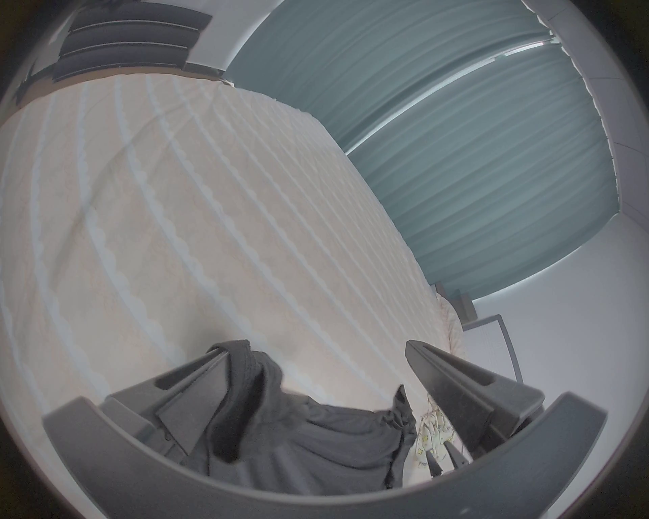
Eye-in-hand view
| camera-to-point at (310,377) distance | 217 mm |
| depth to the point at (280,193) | 340 mm |
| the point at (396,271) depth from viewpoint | 683 mm |
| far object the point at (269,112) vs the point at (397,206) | The point at (397,206) |
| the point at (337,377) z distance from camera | 249 mm |
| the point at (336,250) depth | 406 mm |
